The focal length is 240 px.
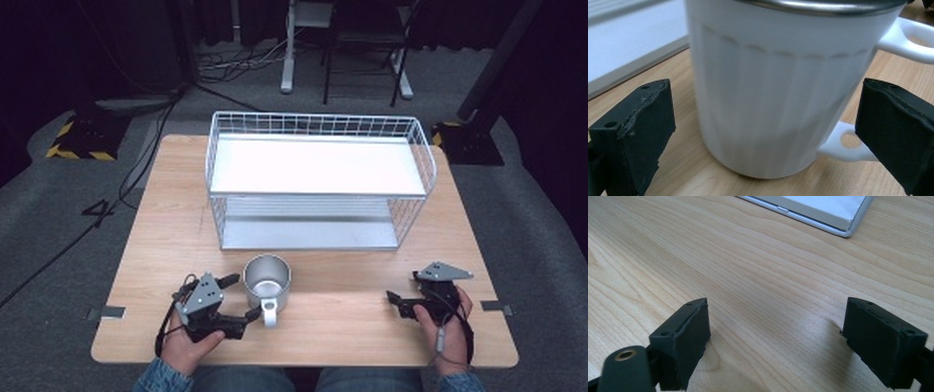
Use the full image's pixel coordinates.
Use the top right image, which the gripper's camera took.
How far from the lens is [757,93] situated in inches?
3.57

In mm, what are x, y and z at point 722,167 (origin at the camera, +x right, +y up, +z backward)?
(-23, -41, -139)

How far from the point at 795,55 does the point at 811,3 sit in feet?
0.054

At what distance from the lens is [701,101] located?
0.379ft

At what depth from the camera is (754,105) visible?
0.313 ft

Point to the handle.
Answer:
[933,48]

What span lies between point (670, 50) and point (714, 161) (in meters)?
0.114

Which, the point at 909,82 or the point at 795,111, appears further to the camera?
the point at 909,82

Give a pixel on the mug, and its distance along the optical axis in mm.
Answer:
[775,75], 84 mm

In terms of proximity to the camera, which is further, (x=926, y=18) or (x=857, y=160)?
(x=926, y=18)

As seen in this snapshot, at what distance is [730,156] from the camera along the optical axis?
0.124 meters

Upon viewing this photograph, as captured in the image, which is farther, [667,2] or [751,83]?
[667,2]

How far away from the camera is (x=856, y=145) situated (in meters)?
0.162

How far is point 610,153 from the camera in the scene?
0.210 ft

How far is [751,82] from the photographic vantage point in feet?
0.289

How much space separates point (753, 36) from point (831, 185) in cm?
10.5

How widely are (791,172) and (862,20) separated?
0.294 ft

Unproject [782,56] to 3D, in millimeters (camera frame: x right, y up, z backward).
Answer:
(7, 14, -78)

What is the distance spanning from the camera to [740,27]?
74 mm
